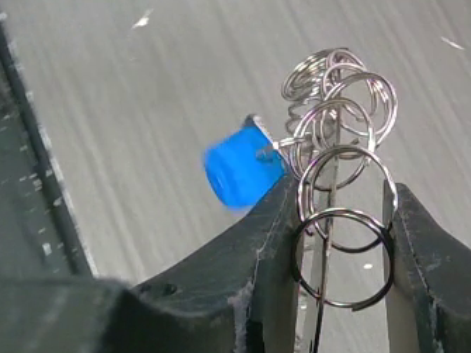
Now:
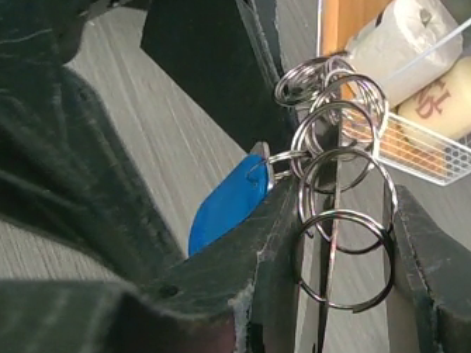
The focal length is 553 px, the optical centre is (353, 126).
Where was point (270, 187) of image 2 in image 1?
moved
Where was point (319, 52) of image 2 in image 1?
out of view
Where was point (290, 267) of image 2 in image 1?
on the gripper
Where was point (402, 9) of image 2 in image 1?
out of view
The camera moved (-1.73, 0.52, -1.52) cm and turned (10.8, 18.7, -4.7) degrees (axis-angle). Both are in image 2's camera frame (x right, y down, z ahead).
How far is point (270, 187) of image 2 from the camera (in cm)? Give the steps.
Match in image 1: it moved, so can't triangulate
Depth by eye ≈ 13.9 cm
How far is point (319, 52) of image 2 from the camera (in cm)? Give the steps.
Match in image 1: out of view, so can't triangulate
Depth by eye ≈ 66.3 cm
